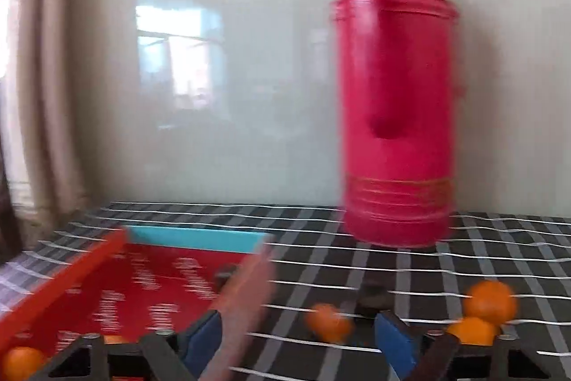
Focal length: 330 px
> Estimate how far from the lens the dark fruit at (373, 298) is.
251 mm
> gripper aperture needed for the small orange fruit at (329, 323)?
35 mm
> i need the depth for the small orange fruit at (329, 323)
230 mm
> Work out how far the tall red thermos at (398, 107) is from the small orange fruit at (329, 323).
212 mm
